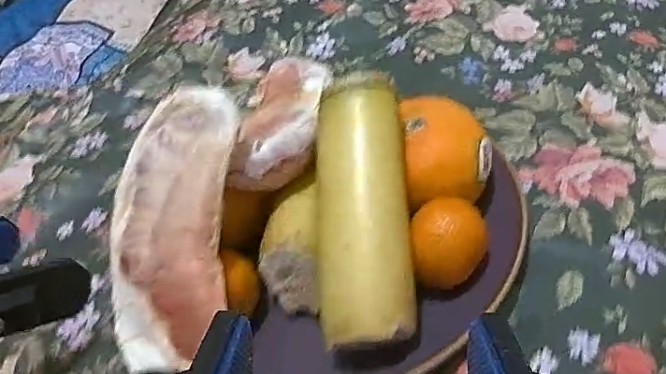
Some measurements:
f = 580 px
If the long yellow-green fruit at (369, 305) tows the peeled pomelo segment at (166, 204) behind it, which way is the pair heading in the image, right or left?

right

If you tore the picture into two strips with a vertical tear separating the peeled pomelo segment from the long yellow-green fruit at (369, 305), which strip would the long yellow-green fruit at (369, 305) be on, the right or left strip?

right

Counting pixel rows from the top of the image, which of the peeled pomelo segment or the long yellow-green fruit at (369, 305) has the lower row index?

the peeled pomelo segment

